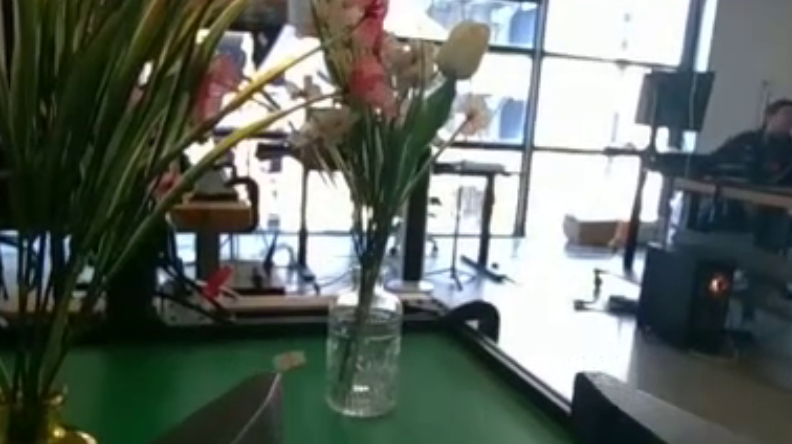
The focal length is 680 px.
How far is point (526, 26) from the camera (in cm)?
505.8
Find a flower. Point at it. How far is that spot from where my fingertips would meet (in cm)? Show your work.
Where the fingertips would meet: at (446, 406), depth ≈ 10.9 cm
Flower: at (459, 57), depth ≈ 49.8 cm
Forward = object depth - fingertip depth = 49.8 - 10.9 = 38.9 cm
Right of the fingertips ≈ 4.8 cm
Down from the fingertips ≈ -18.9 cm
Distance = √(forward² + right² + down²) = √(38.9² + 4.8² + (-18.9)²) = 43.5 cm
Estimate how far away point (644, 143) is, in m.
4.182
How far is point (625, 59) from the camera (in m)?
5.132
